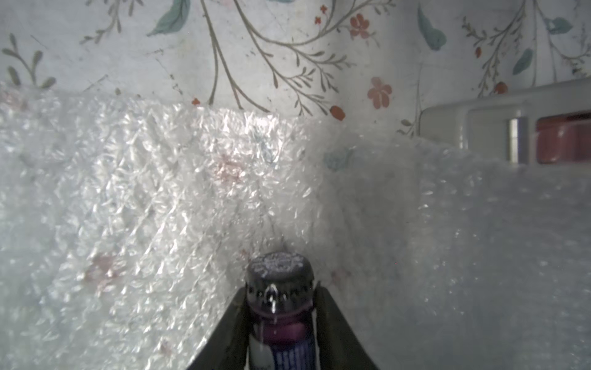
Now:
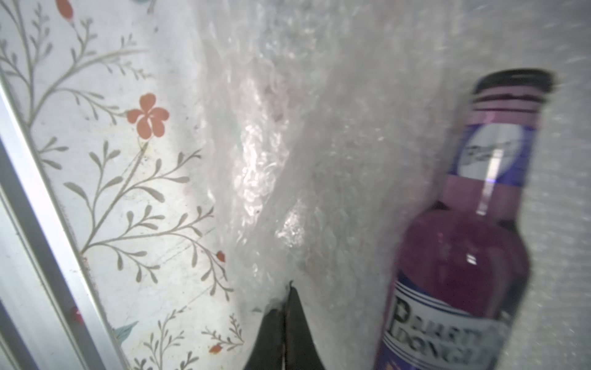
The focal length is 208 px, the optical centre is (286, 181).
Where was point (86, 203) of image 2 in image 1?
out of view
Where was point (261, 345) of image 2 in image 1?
on the gripper
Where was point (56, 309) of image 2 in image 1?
out of view
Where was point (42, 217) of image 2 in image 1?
out of view
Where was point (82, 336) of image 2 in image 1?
out of view
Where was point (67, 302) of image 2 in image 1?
out of view
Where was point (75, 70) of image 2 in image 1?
out of view
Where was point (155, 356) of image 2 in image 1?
out of view
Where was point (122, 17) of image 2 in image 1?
out of view
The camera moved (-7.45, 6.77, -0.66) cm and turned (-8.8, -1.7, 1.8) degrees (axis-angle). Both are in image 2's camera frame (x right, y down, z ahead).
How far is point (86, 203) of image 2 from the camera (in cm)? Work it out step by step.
Match in image 1: out of view, so can't triangulate
Depth by eye ≈ 10.3 cm
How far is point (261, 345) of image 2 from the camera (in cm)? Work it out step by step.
Match in image 1: it moves with the camera, so can't triangulate
Depth by eye ≈ 6.3 cm
